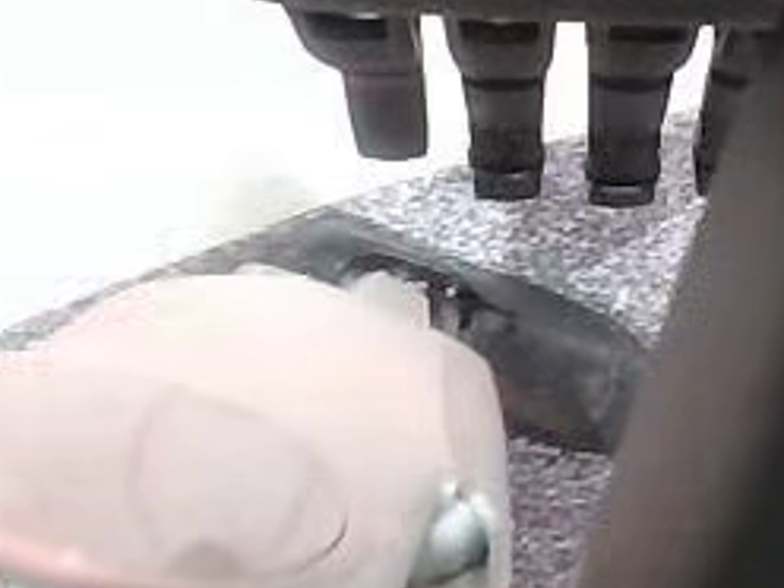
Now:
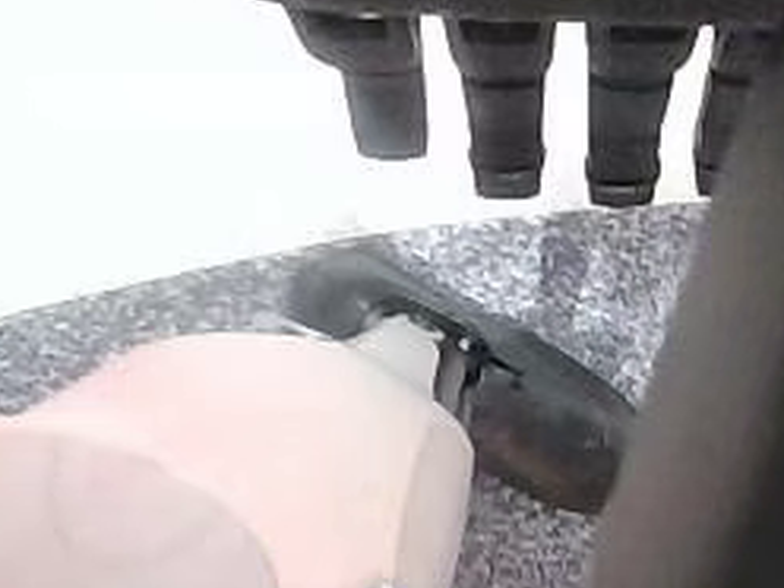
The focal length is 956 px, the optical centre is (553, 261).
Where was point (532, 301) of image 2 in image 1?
[515, 241]
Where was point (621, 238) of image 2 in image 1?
hidden
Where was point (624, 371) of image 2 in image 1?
[620, 297]
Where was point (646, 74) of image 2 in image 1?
on the gripper
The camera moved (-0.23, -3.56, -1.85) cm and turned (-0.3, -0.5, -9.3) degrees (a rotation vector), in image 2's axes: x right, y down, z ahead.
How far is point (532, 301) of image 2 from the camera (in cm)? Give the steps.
In image 1: (515, 241)
Lens distortion: small
Corrected for the turn = (515, 241) rotated by (0.3, 0.5, 9.3) degrees = (527, 231)
Disparity in y = 231 - 301 = -70 px
Pixels from centre = 231 - 261 = -30 px
Depth = (focal length * move down - pixels from centre * move ahead) / disparity = (956 * (-3.56) - (-30) * (-1.85)) / (-70) = (-3403.36 - 55.5) / (-70) = -3458.86 / (-70) = 49.4 cm
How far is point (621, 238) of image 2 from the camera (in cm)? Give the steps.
In image 1: hidden, so can't triangulate
Depth ≈ 49.8 cm
